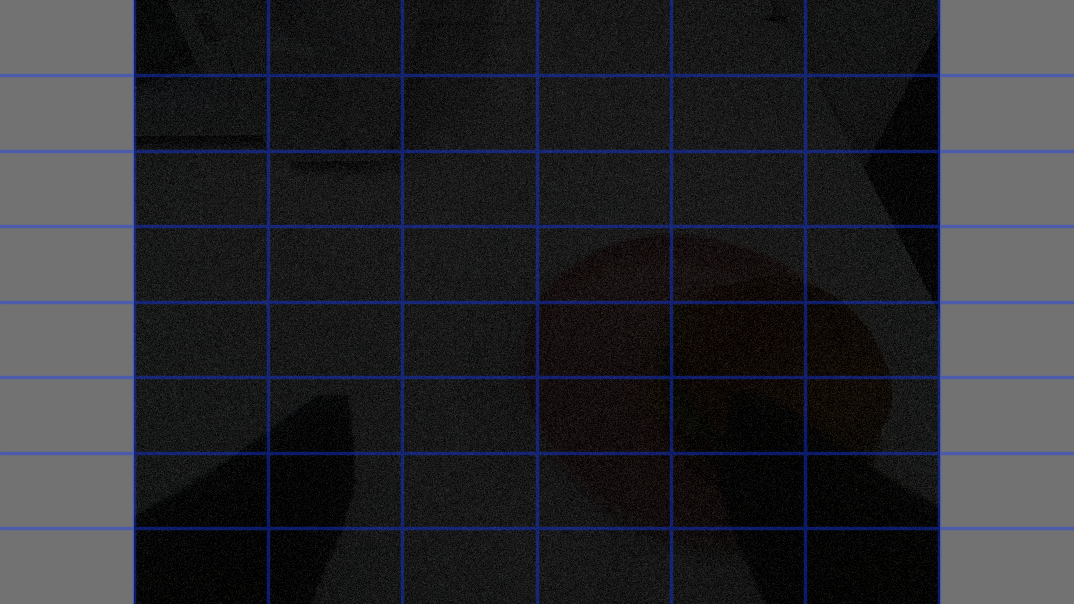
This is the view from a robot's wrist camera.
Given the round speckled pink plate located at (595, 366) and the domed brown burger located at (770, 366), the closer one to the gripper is the domed brown burger.
